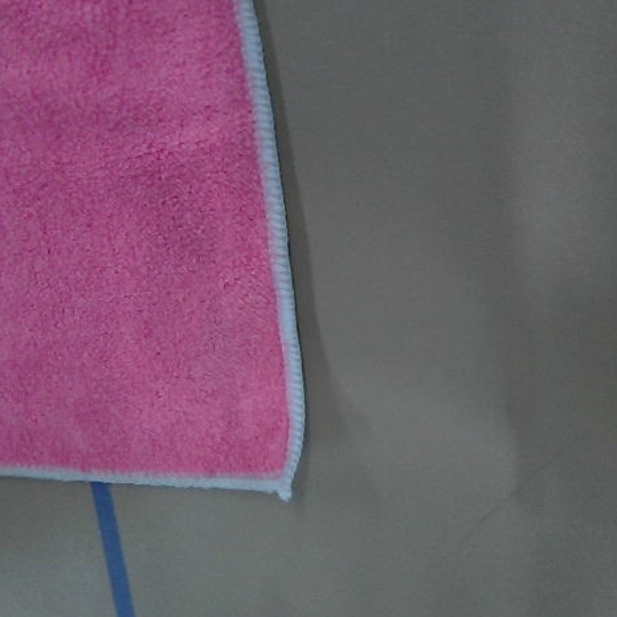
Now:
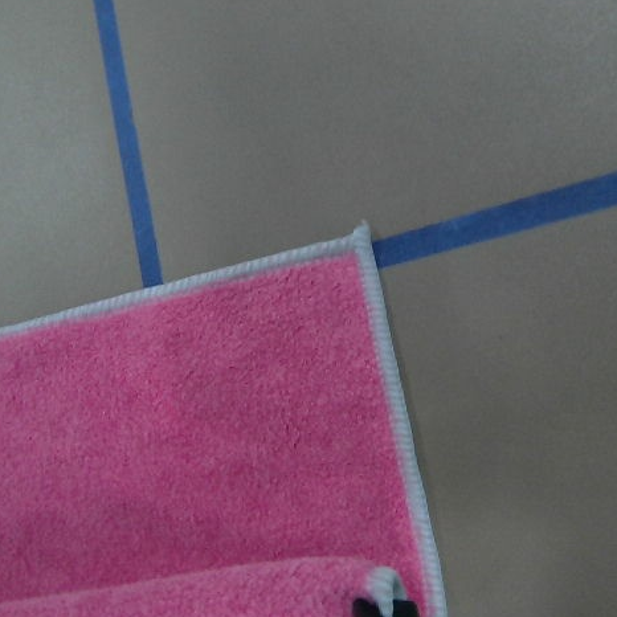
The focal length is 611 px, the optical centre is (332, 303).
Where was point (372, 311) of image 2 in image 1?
out of view
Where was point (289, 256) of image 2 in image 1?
out of view
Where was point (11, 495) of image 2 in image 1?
out of view
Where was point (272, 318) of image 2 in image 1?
out of view
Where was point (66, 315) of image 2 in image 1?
out of view
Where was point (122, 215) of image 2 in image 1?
out of view
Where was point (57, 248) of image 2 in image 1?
out of view
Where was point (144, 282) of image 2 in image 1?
out of view
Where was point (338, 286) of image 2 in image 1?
out of view
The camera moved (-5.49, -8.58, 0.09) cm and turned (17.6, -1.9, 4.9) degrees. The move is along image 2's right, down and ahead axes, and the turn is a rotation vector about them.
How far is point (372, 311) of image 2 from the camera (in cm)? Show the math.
In image 1: out of view, so can't triangulate
Depth by eye ≈ 21.6 cm
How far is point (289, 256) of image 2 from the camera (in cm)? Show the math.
In image 1: out of view, so can't triangulate
Depth by eye ≈ 23.1 cm
